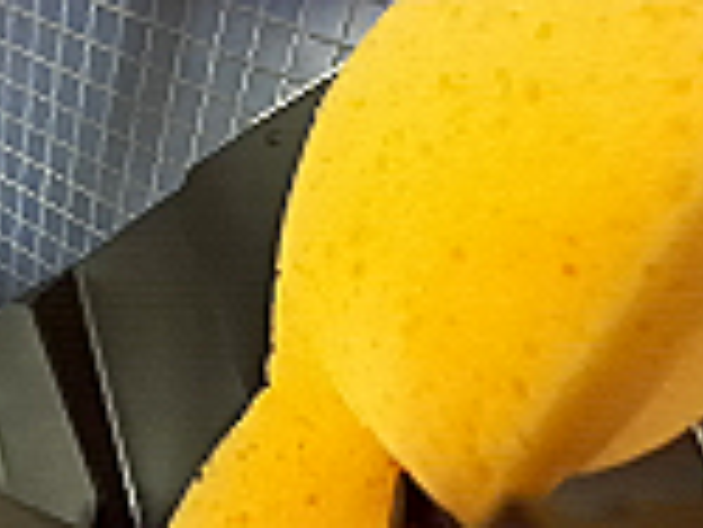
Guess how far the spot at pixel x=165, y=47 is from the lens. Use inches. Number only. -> 25.5
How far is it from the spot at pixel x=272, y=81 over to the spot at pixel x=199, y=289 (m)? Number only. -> 0.331
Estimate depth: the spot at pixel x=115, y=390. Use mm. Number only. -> 432
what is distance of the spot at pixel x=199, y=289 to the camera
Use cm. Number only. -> 36.3
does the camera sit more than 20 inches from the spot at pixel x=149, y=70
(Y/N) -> Y
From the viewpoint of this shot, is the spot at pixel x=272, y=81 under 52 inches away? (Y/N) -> Y
